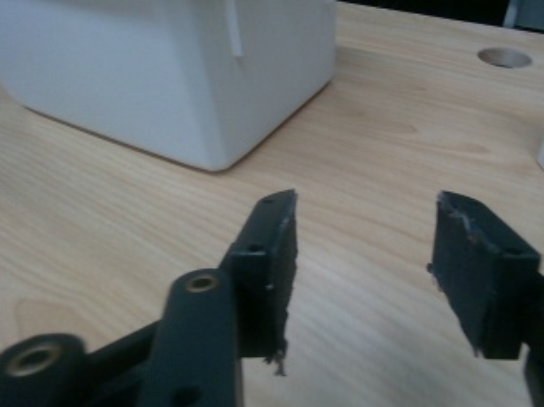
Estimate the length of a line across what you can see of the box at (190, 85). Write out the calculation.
Physical size: about 23.5 cm
Edge pixels: (4, 85), (322, 85)
Apparent size = 322 - 4 = 318 px
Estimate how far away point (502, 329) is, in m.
0.08
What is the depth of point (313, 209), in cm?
20.4
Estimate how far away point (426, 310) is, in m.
0.16
